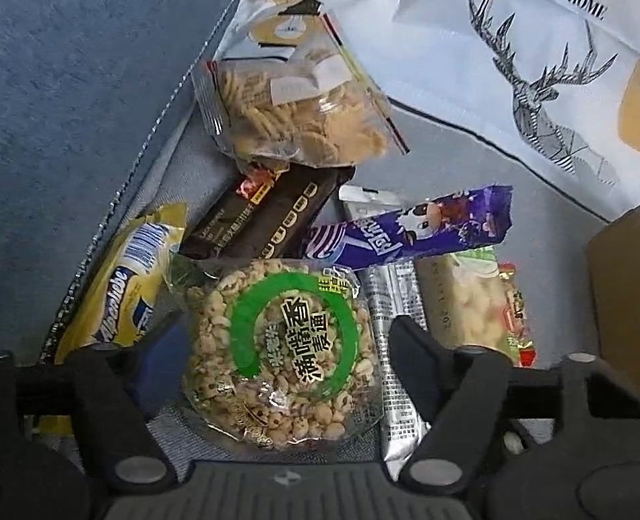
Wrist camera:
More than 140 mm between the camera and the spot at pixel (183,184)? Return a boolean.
true
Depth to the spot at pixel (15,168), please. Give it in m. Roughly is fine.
It's roughly 0.10 m from the lens.
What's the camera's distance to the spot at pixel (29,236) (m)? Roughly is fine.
Estimated at 0.12 m.
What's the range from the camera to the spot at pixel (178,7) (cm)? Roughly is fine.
Roughly 18 cm from the viewpoint.
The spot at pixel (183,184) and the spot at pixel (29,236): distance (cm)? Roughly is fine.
Estimated: 15 cm.
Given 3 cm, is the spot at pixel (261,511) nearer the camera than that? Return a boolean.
false
